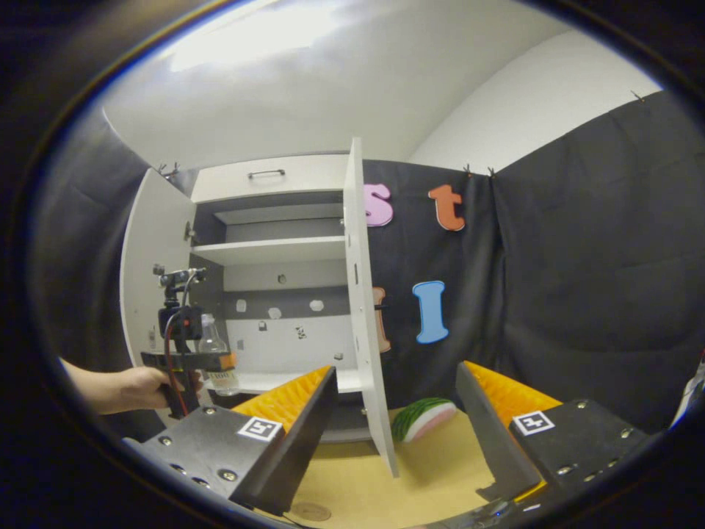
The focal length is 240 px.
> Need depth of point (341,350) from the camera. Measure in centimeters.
81 centimeters
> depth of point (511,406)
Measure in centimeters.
7 centimeters
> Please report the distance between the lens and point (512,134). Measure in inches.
42 inches
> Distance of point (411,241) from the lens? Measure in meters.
1.02 meters
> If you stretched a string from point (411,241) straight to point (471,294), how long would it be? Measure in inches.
16 inches
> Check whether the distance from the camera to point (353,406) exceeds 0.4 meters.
Yes
